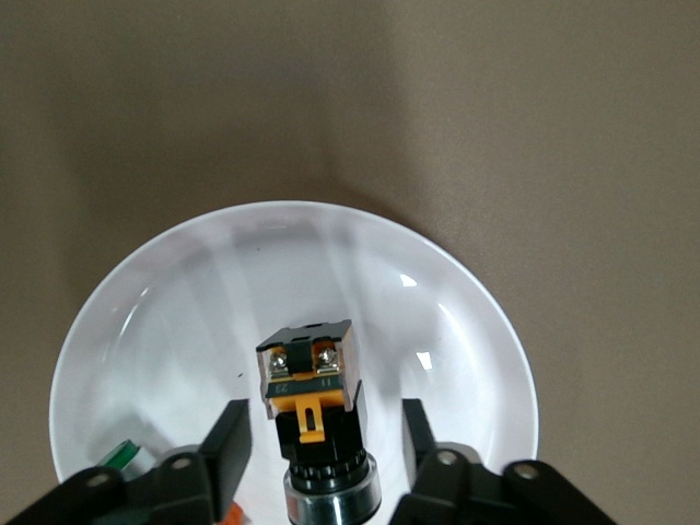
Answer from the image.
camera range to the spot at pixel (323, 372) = 13.2 centimeters.
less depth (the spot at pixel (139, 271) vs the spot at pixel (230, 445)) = The spot at pixel (230, 445).
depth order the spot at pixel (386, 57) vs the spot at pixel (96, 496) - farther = The spot at pixel (386, 57).
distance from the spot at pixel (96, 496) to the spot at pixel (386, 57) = 16.0 centimeters.
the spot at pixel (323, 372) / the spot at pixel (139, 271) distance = 7.9 centimeters.
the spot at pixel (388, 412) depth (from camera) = 17.7 centimeters.
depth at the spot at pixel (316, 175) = 16.3 centimeters.
